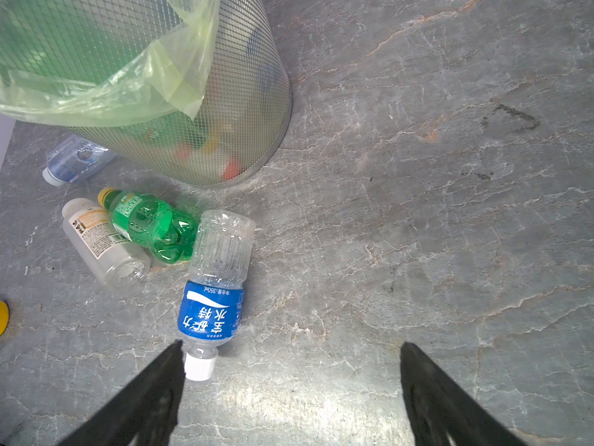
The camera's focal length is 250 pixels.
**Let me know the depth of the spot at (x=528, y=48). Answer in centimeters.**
about 27.1 cm

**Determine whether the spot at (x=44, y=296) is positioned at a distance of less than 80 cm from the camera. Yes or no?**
yes

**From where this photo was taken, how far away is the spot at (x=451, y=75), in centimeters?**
about 28.7 cm

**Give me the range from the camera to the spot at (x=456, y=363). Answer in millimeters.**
about 237 mm

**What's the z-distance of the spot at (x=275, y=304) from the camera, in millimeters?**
about 291 mm

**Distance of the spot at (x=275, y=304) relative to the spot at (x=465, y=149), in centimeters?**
about 26.1 cm

